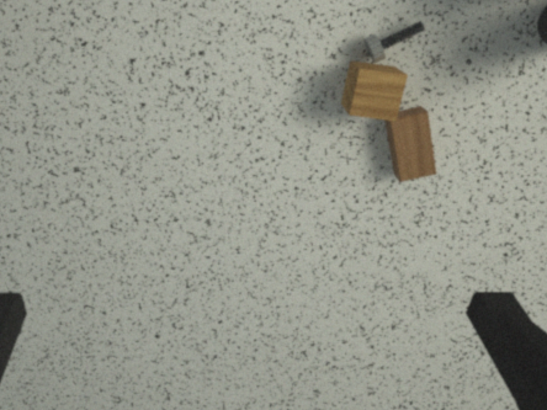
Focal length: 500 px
Operator: Along the approach axis only, how far from the fingertips to the bolt located at (x=389, y=41)? Tell me briefly.
Robot: 9.9 inches.
Operator: How far must the jaws travel forward to reach the level of the block located at (x=373, y=90)? Tell me briefly.
Robot: Roughly 9.0 inches.
Operator: How far ahead along the tool axis is the block located at (x=410, y=144) from the TCP? Tell me briefly.
Robot: Still 9.1 inches.
Operator: How far does the bolt located at (x=389, y=41) sit to either side of the jaws? Tell me briefly.
Robot: About 4.6 inches to the right.
